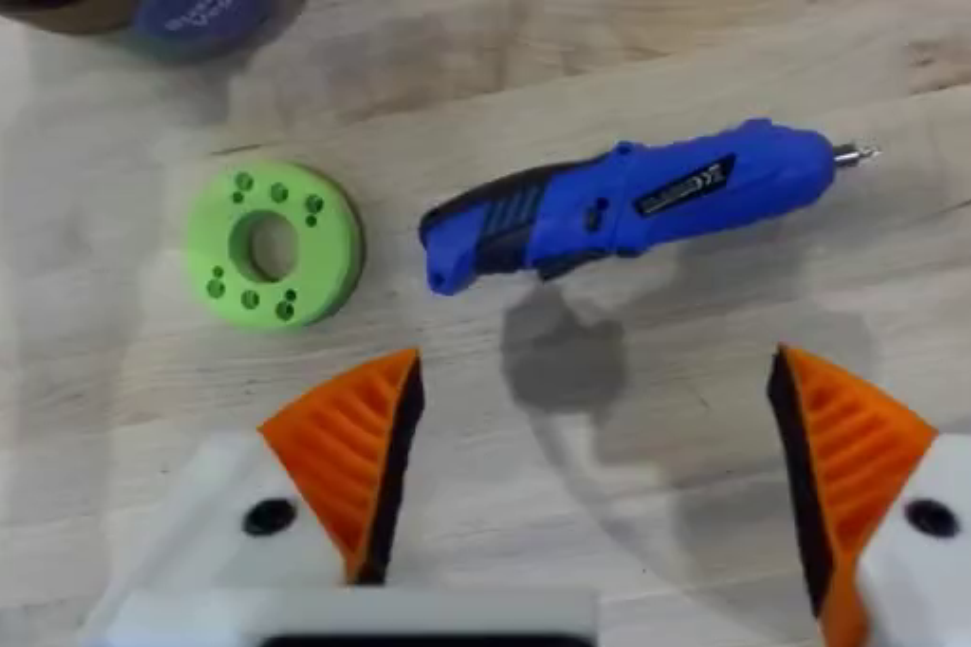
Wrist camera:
How wide is the screwdriver @ (630,190), so I know how far to open the claw?
[a] 0.19 m
[b] 0.05 m
[c] 0.38 m
[d] 0.09 m
Answer: b
How far off is the screwdriver @ (630,190) from whoever took this picture?
[a] 0.30 m
[b] 0.57 m
Answer: a
Tell me how long the screwdriver @ (630,190) is, end to end.
[a] 0.07 m
[b] 0.12 m
[c] 0.20 m
Answer: c
